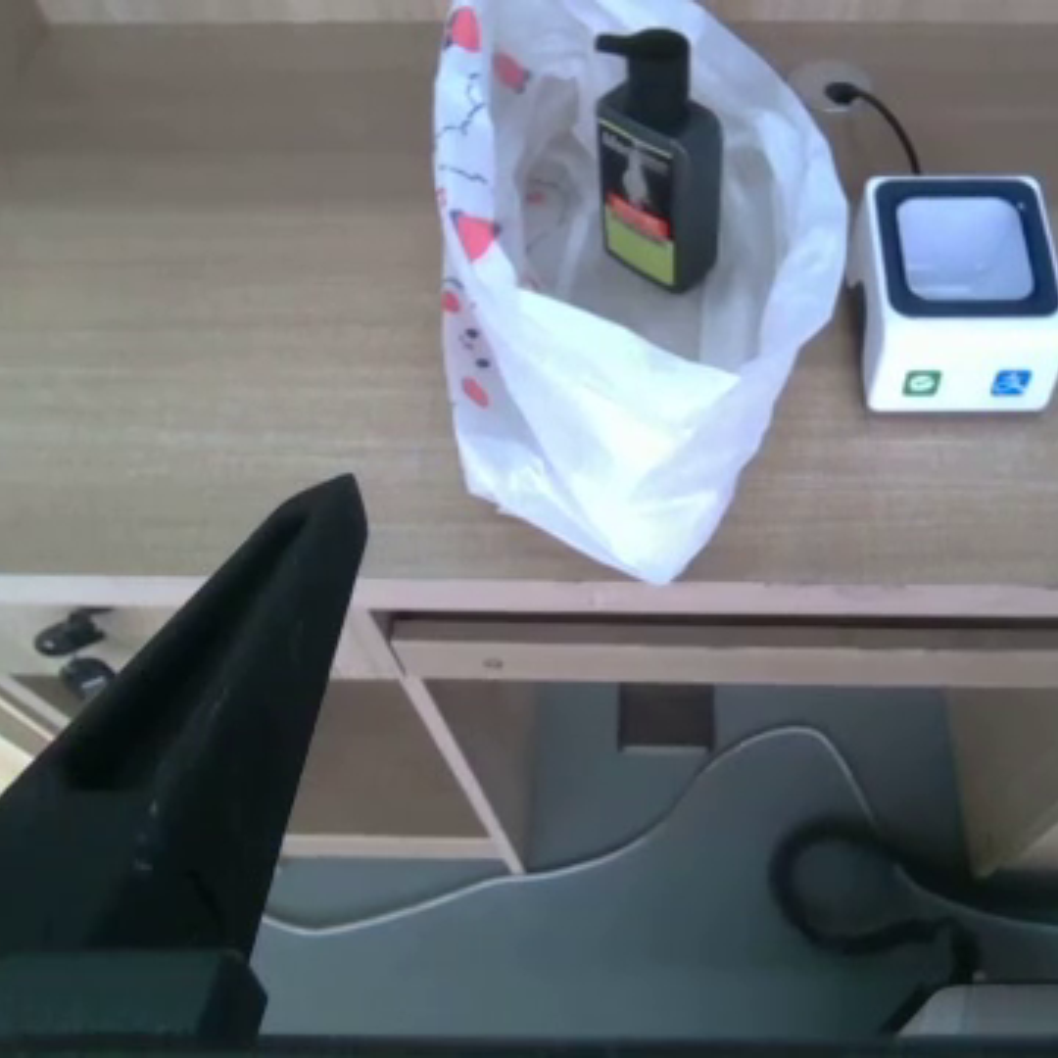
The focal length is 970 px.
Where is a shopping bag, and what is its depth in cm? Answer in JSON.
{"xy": [621, 412], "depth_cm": 36.4}
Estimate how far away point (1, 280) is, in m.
0.556
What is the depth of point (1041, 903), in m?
1.040
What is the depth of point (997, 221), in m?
0.485
